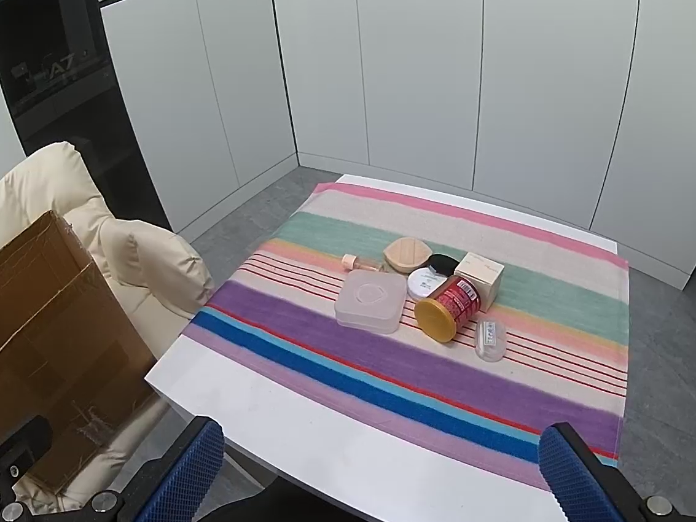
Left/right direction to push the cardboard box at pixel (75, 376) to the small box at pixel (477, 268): right.
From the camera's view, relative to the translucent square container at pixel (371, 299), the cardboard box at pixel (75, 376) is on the left.
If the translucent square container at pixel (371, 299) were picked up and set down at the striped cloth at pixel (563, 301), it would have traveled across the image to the right.
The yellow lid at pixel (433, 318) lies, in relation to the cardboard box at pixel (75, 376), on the right side of it in the image.
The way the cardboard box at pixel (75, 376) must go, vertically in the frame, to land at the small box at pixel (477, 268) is up.
